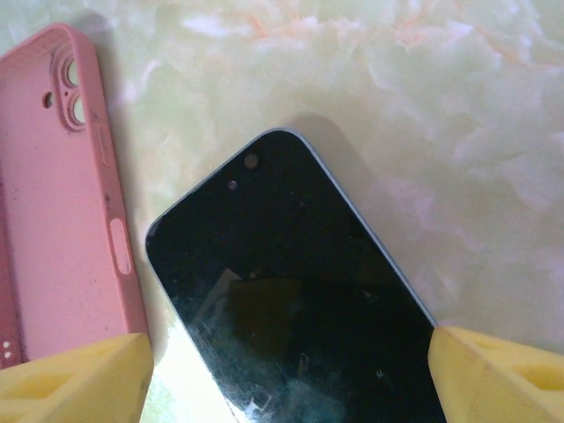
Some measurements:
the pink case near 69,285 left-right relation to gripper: left
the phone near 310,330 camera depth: 11 centimeters
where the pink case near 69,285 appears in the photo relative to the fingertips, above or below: above
